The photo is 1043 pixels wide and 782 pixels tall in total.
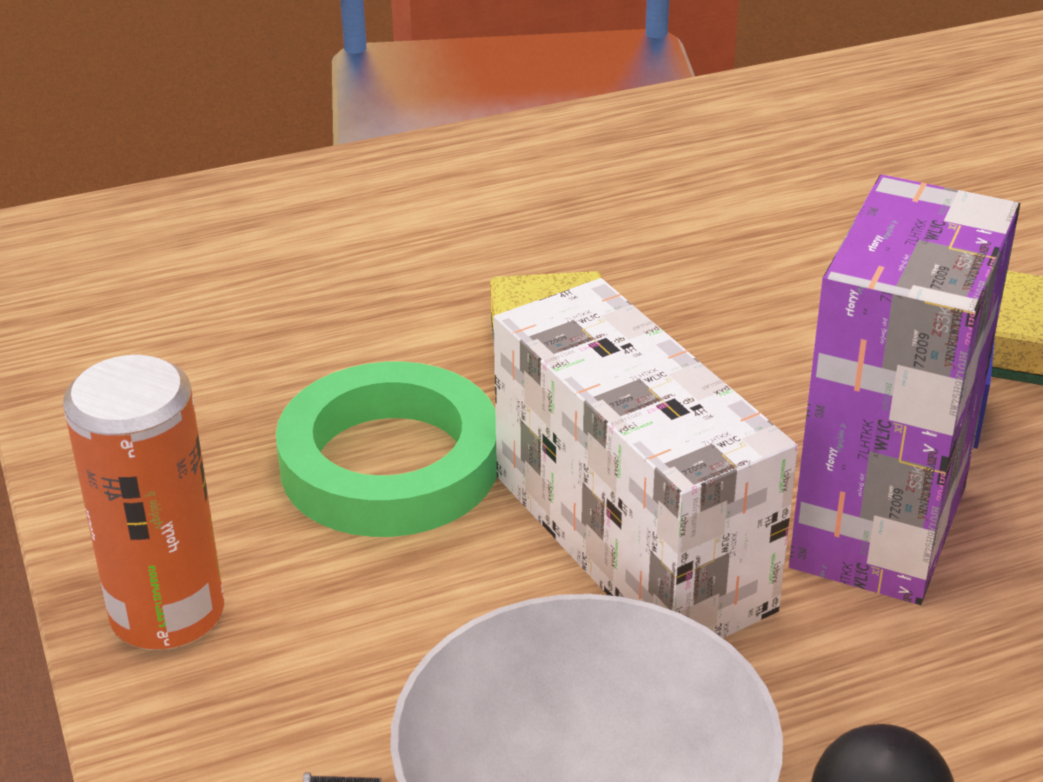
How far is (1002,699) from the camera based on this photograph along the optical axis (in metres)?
0.76

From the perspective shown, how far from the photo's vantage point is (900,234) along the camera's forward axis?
751mm

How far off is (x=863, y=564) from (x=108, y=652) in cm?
35.0

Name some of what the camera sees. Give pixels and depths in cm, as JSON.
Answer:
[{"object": "can", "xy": [146, 500], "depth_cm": 72.9}]

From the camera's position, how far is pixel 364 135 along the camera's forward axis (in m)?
1.98

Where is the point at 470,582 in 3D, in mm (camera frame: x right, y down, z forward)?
(-24, 91, 822)

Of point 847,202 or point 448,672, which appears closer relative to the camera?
point 448,672

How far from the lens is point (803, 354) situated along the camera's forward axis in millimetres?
966

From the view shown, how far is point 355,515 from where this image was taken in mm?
841

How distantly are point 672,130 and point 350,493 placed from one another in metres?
0.44

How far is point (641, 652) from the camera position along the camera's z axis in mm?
748

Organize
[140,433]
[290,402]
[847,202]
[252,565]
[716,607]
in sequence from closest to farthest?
[140,433]
[716,607]
[252,565]
[290,402]
[847,202]

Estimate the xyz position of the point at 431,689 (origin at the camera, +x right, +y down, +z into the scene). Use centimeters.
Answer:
(-3.8, 12.4, 72.0)

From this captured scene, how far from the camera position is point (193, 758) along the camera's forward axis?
73.7 centimetres

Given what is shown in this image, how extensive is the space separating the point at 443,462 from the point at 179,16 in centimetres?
263.1

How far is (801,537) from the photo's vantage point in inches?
31.99

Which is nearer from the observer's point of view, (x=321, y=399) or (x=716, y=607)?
(x=716, y=607)

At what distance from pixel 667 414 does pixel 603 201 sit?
0.36 meters
